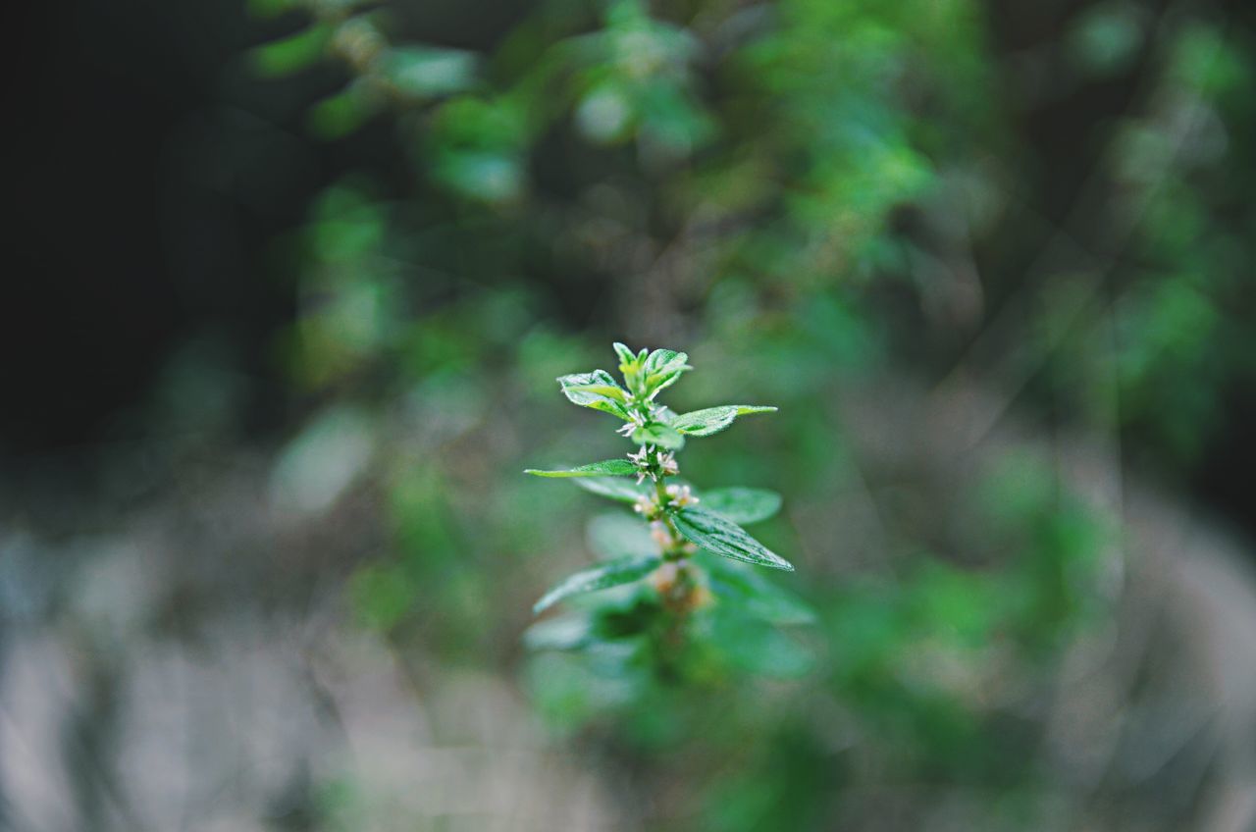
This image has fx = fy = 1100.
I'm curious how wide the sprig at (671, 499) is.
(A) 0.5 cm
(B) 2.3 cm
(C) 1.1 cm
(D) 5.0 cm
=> (D) 5.0 cm
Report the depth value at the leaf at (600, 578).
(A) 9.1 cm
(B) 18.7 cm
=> (B) 18.7 cm
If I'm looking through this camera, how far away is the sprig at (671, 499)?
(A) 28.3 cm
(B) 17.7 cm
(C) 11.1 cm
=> (B) 17.7 cm
